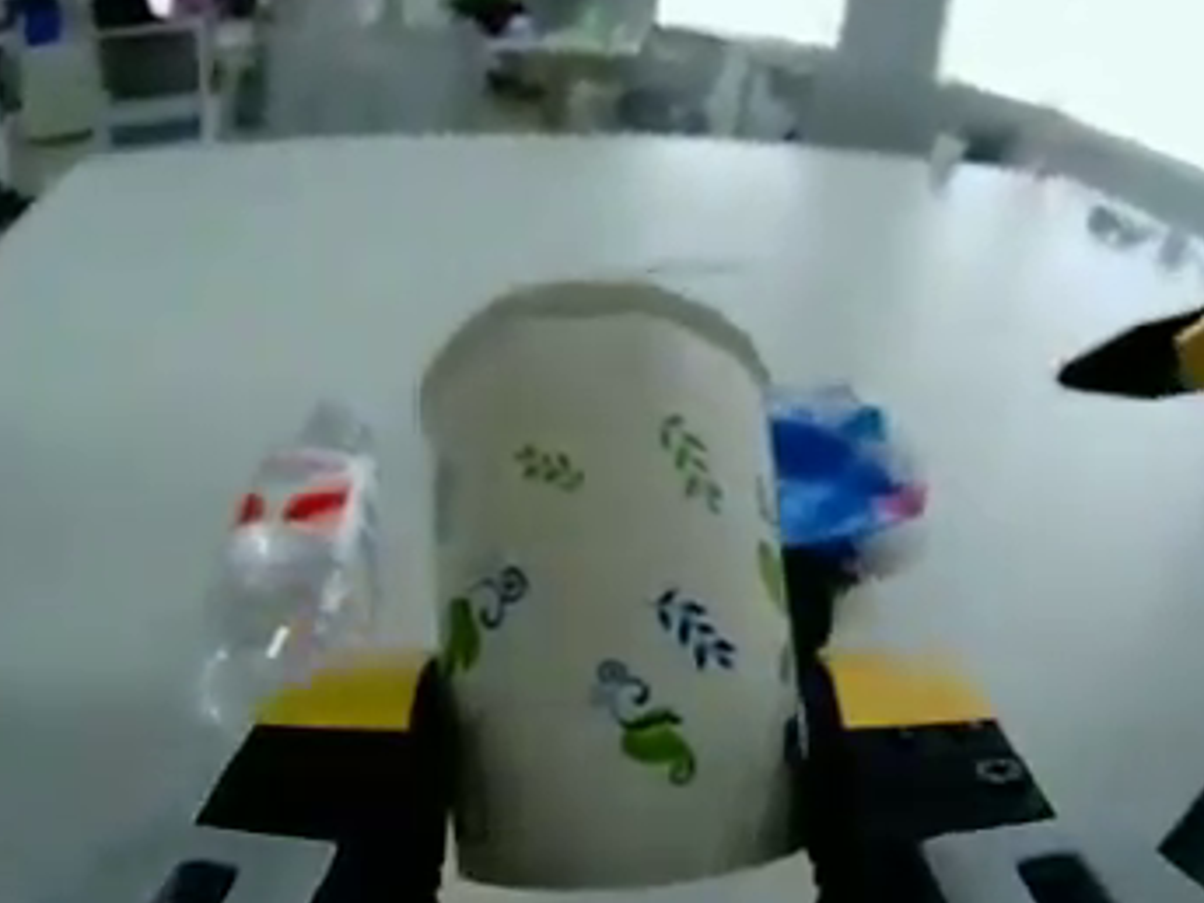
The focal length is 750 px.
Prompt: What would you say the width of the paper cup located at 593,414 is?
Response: 4.7cm

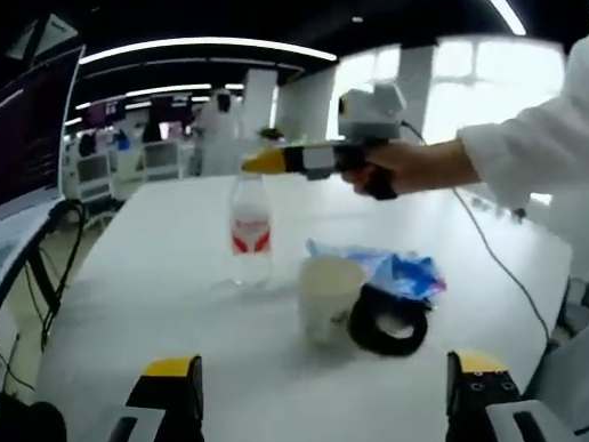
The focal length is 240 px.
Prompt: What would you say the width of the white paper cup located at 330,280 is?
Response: 5.1cm

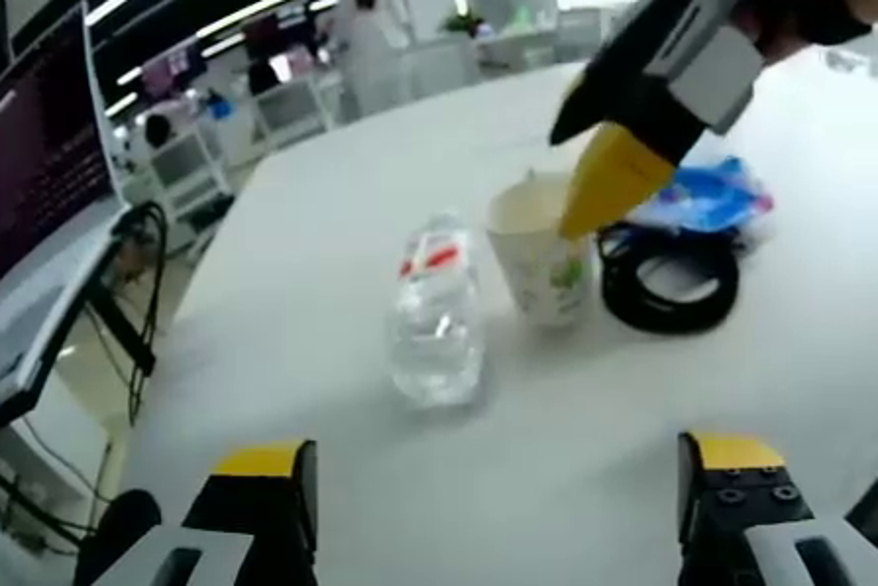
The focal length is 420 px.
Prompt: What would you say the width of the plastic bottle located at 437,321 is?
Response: 5.4cm

